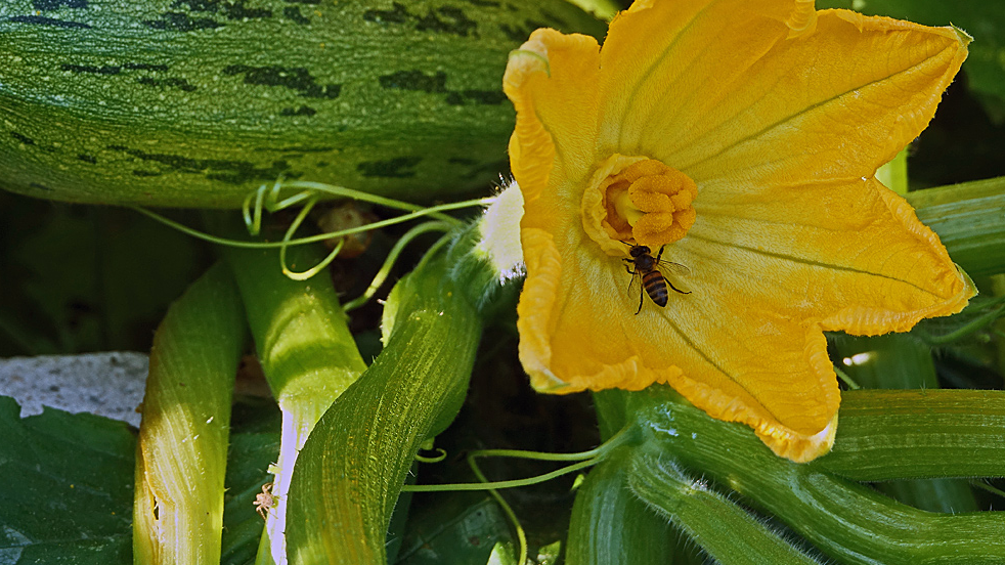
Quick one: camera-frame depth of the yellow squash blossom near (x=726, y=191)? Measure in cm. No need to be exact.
51 cm
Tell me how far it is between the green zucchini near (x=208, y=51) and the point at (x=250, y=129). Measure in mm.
27 mm
